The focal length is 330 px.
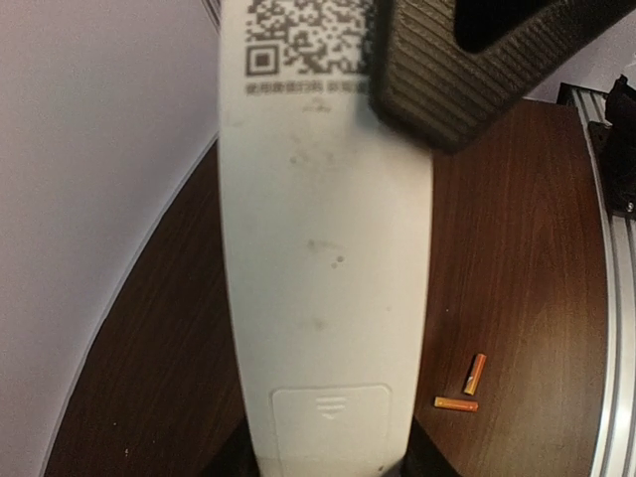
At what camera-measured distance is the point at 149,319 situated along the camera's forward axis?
452mm

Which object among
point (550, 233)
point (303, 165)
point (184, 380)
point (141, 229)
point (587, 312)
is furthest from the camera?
point (141, 229)

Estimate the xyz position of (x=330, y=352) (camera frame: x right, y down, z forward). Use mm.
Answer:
(1, 19, 59)

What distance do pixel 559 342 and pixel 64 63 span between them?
0.774 metres

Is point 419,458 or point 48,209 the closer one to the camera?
point 419,458

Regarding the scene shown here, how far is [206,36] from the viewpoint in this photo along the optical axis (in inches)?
23.82

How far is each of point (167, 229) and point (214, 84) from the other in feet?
1.157

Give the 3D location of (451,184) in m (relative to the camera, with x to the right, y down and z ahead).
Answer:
(0.173, -0.089, 0.435)

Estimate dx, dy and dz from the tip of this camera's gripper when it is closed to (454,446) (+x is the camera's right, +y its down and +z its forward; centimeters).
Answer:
(12.3, 13.9, 17.7)

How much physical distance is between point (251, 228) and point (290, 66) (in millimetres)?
27

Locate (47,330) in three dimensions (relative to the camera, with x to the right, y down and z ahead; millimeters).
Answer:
(-455, 133, 403)

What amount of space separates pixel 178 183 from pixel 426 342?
0.540 m

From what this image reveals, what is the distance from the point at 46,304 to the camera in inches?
15.82

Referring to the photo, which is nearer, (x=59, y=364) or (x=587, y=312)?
(x=587, y=312)

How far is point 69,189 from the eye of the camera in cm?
42.3

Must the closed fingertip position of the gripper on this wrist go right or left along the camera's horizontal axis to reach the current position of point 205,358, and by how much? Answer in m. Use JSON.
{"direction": "left", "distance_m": 0.156}

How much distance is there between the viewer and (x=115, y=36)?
425 mm

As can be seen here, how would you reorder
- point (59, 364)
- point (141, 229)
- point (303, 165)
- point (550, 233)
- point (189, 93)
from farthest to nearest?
1. point (189, 93)
2. point (141, 229)
3. point (59, 364)
4. point (550, 233)
5. point (303, 165)

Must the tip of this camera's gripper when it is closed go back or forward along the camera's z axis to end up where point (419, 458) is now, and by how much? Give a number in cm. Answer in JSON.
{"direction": "back", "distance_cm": 2.7}

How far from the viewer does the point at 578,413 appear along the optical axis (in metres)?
0.243

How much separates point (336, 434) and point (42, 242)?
1.813 feet

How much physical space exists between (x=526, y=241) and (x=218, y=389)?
0.415 meters

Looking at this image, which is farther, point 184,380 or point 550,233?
point 184,380

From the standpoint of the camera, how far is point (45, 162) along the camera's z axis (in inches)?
14.80

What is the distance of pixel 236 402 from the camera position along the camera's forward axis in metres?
0.352

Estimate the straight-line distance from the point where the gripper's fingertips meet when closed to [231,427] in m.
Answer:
0.307

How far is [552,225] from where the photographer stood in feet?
1.183
